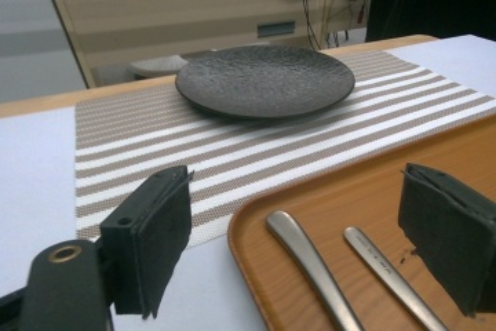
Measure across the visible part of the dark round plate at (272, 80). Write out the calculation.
Physical size ~ 20.1 cm
Edge pixels: (175, 82), (354, 82)
Apparent size = 354 - 175 = 179 px
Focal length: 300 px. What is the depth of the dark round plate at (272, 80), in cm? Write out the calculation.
Depth = focal length * physical size / apparent size = 300 * 20.1 / 179 = 33.7 cm
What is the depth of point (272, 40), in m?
1.531
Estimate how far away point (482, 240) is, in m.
0.065
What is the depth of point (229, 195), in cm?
22.5
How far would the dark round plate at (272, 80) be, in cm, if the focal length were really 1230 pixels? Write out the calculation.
Depth = focal length * physical size / apparent size = 1230 * 20.1 / 179 = 138.1 cm
